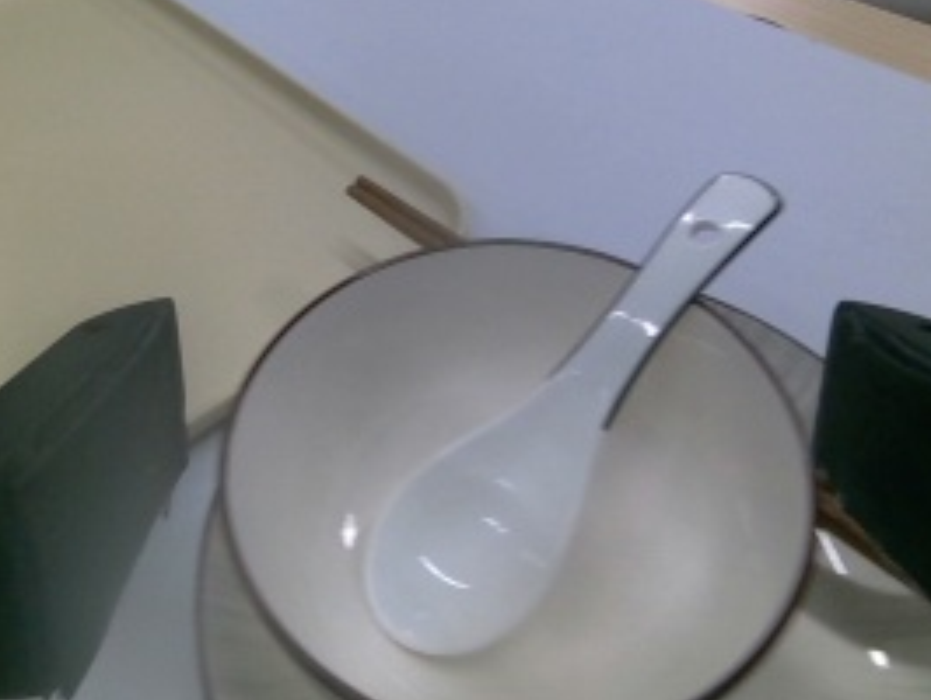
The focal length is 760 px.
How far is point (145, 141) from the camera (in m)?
0.349
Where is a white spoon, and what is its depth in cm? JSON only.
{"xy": [565, 428], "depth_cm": 17.7}
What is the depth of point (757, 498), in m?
0.147
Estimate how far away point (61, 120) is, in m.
0.364
